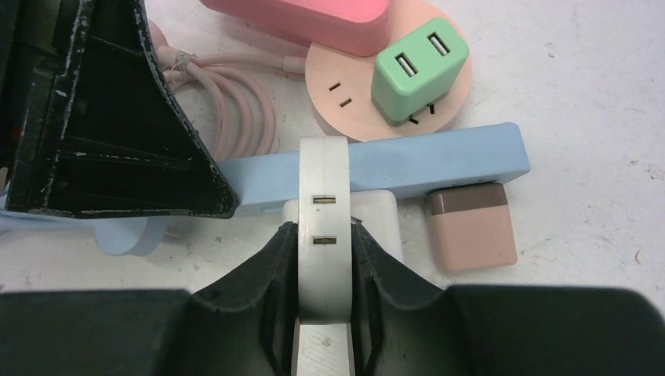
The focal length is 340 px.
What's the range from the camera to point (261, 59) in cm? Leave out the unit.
24

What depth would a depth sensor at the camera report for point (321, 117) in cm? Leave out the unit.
21

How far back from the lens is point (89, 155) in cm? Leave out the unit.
12

